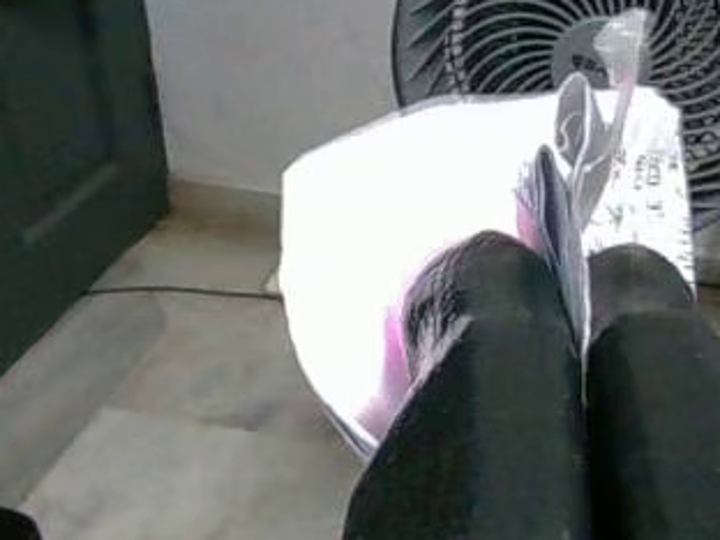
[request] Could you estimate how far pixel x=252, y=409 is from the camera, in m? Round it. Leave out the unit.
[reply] 1.23
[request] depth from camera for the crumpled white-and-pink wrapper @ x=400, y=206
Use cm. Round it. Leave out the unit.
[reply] 12
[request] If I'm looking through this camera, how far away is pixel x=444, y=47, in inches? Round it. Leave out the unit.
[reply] 23
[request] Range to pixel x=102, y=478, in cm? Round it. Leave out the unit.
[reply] 115
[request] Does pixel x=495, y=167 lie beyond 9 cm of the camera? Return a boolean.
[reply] True
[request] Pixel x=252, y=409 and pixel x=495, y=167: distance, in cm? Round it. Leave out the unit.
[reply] 114
